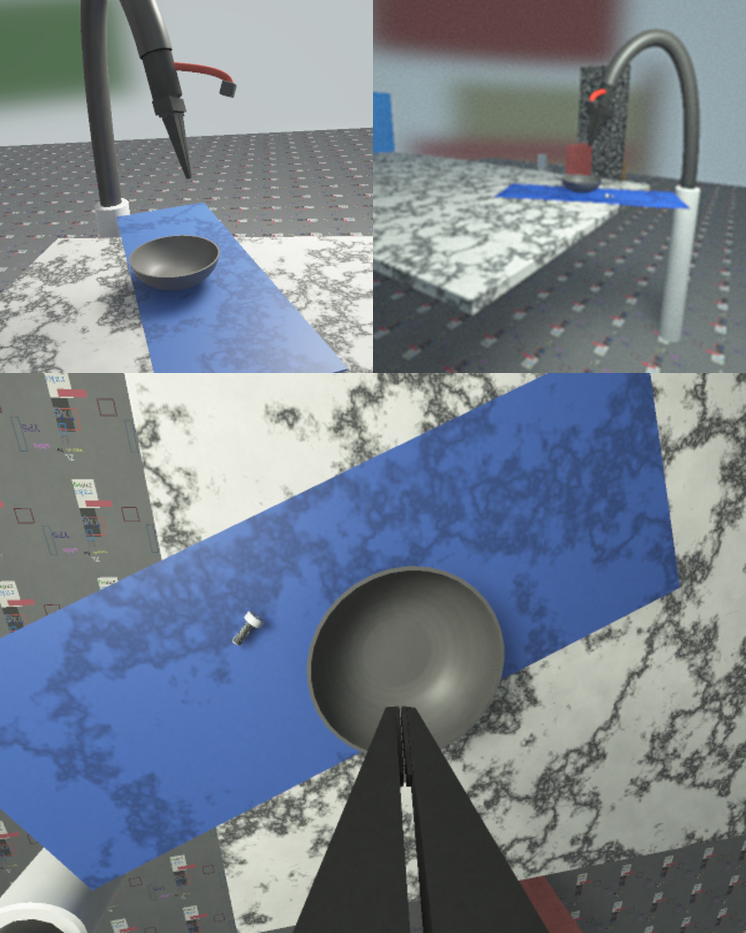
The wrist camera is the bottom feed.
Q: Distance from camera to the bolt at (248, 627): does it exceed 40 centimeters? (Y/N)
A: N
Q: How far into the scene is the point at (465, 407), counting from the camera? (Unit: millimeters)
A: Depth: 283 millimeters.
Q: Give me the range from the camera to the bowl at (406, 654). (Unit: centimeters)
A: Roughly 33.1 centimeters.
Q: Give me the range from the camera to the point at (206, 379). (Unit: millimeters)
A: It's about 252 millimeters away.
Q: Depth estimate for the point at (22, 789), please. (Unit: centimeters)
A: About 31.5 centimeters from the camera.
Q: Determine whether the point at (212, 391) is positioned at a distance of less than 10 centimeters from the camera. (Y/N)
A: N
